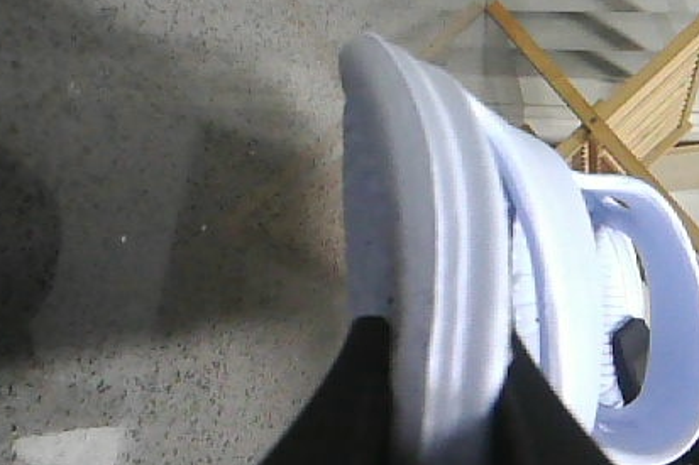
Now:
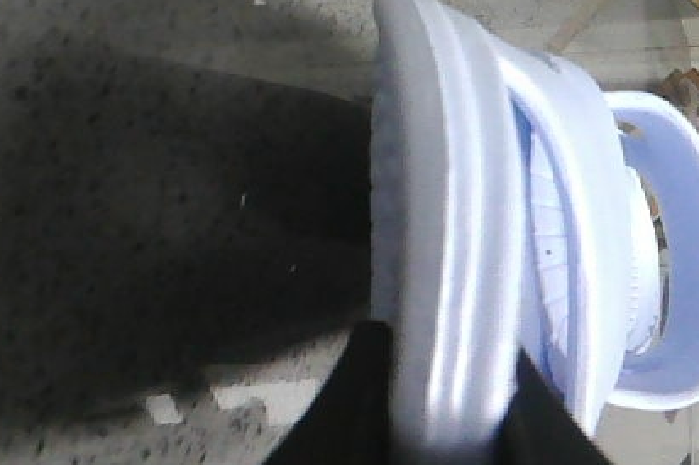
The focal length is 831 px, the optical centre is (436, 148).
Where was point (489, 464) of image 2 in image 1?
on the gripper
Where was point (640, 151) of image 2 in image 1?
hidden
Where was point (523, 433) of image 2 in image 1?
on the gripper
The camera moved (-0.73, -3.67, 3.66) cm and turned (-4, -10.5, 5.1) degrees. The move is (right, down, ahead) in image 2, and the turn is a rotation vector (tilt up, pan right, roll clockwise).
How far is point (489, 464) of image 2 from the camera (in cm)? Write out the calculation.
In image 1: it moves with the camera, so can't triangulate
Estimated depth ≈ 9.0 cm
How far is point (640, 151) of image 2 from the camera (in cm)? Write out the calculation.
In image 1: hidden, so can't triangulate
Estimated depth ≈ 24.5 cm
